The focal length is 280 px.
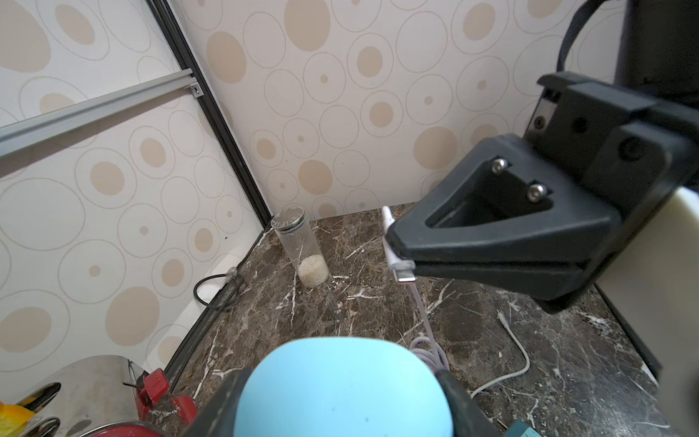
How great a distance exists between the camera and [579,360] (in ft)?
1.133

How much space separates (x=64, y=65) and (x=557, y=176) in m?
0.702

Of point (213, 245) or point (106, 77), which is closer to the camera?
point (106, 77)

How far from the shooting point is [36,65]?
16.74 inches

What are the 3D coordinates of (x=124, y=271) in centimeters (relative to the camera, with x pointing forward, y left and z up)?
(52.3, 43.6, -9.6)

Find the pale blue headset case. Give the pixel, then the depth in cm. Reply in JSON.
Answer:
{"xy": [339, 390], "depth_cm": 7.6}

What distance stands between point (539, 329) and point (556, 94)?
35.8cm

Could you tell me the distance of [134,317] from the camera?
53.1 cm

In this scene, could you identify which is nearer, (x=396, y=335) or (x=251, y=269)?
(x=396, y=335)

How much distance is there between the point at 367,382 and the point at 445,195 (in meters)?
0.084

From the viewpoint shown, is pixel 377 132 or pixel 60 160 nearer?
pixel 60 160

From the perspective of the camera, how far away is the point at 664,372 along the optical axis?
0.341 ft

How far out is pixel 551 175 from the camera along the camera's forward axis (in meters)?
0.123

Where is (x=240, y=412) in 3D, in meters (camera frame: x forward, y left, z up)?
(0.077, 0.031, -0.051)

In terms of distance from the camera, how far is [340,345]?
8.7 cm

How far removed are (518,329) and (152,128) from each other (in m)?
0.773

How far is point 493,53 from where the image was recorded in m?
0.597

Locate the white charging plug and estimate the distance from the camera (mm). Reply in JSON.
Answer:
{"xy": [403, 273], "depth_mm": 121}

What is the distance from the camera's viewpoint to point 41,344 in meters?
0.400
